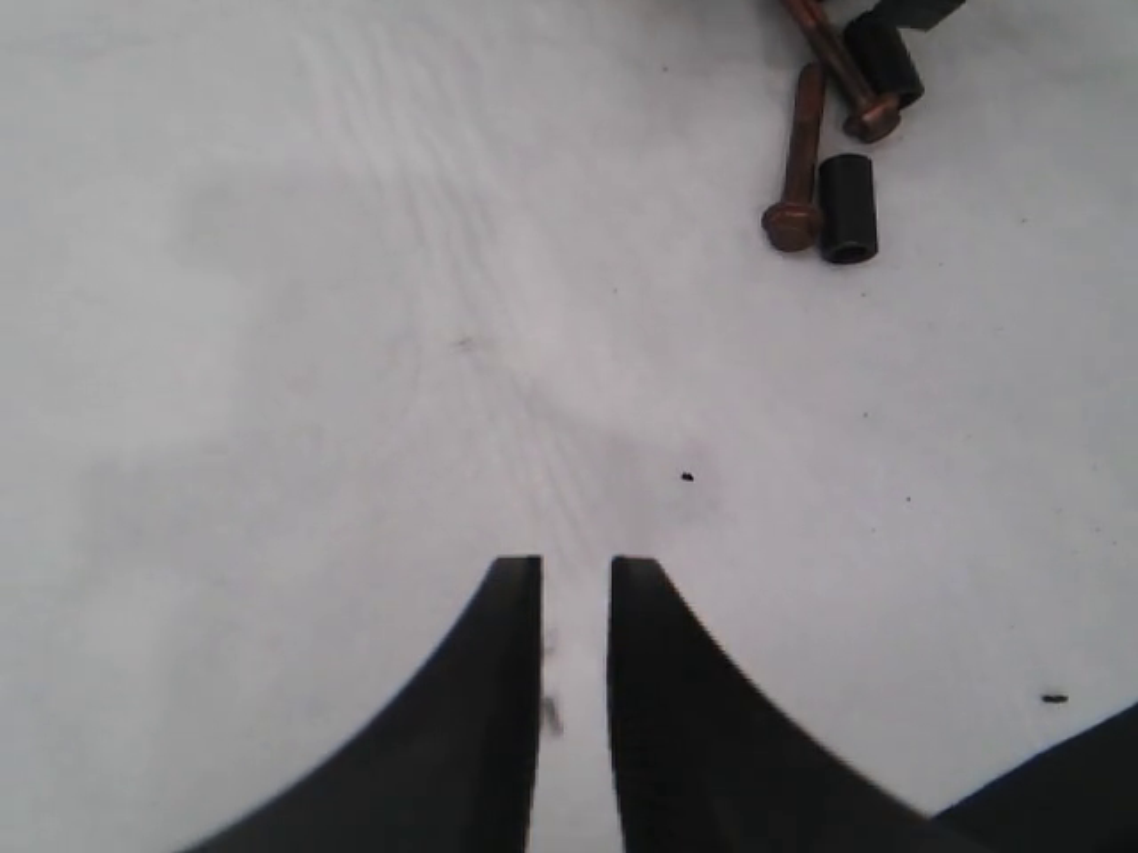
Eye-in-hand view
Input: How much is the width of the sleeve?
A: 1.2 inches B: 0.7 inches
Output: B
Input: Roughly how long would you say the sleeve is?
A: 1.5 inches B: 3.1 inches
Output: A
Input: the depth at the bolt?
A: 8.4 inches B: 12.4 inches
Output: B
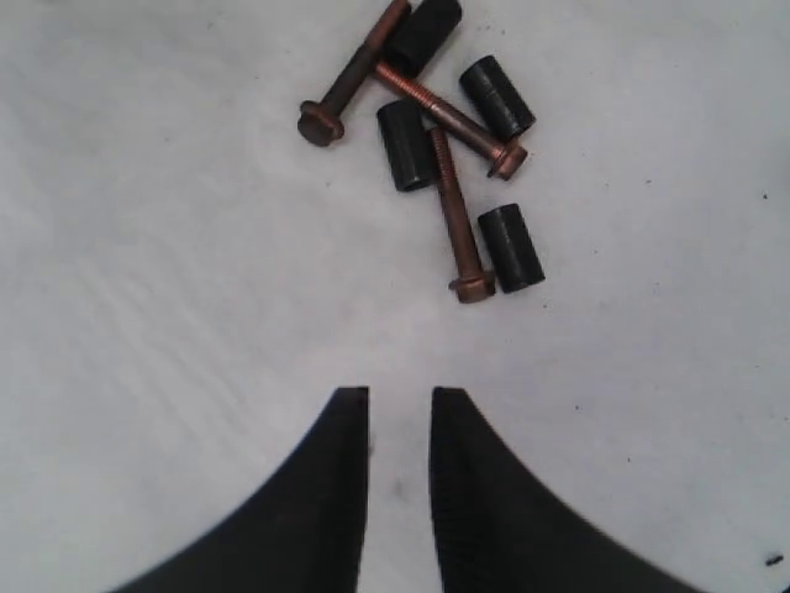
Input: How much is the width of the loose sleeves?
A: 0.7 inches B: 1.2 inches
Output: A
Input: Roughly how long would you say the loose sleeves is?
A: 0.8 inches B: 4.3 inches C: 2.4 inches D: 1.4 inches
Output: D
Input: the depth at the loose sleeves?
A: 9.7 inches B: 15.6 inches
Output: A
